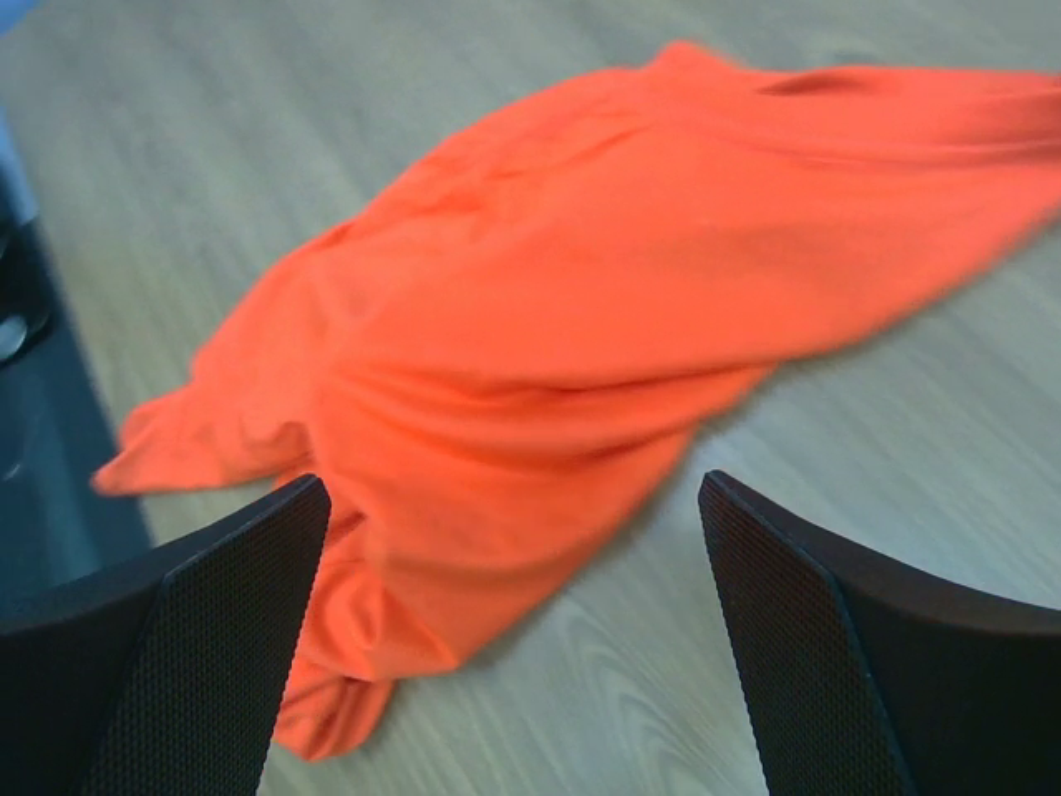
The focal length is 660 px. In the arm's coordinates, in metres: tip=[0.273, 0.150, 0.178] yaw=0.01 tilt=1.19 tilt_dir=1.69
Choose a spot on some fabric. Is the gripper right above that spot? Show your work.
Fabric: at (503, 349)
Going straight down, the gripper lands at: (622, 545)
Gap right in the picture: about -0.048 m
Gap up in the picture: about 0.089 m
Picture right, in the arm's axes = (cos(yaw), sin(yaw)) = (cos(0.01), sin(0.01)) = (1.000, 0.010)
Picture up, in the arm's axes = (-sin(yaw), cos(yaw)) = (-0.010, 1.000)
Move = gap right * picture right + gap up * picture up = -0.048 * (1.000, 0.010) + 0.089 * (-0.010, 1.000) = (-0.049, 0.089) m
Goal = tip + move = (0.273, 0.150) + (-0.049, 0.089) = (0.224, 0.239) m
Distance to move = sqrt((-0.049)^2 + 0.089^2) = 0.102 m
Lined up (within 0.02 m)? 0.102 >= 0.02, so no
